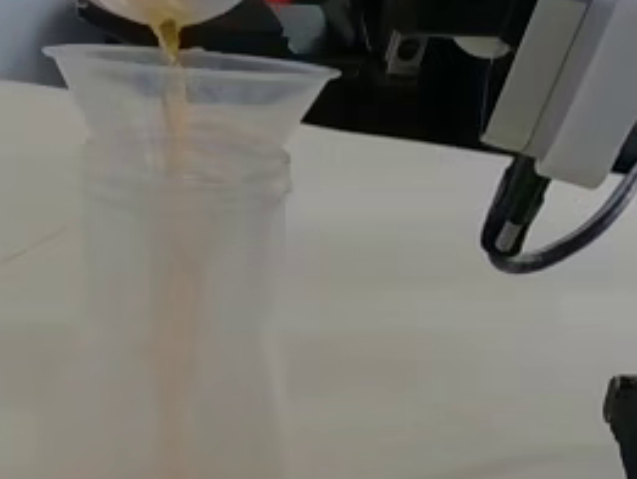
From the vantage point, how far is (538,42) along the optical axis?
0.19m

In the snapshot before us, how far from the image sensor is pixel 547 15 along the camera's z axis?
0.19 m

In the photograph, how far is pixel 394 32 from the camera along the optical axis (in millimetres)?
204

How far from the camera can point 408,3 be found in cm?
19.8

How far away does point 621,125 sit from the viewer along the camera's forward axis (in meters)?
0.20

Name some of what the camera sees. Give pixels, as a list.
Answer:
- clear funnel (189, 96)
- bottle (169, 463)
